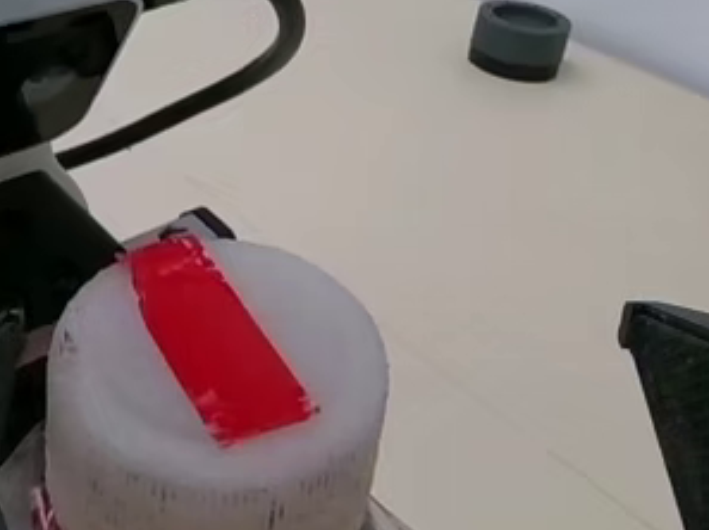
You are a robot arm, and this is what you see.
> What's the distance to the red label strip located at column 225, row 361 from the camera position?
[1] 7 in
[2] 4 in
2
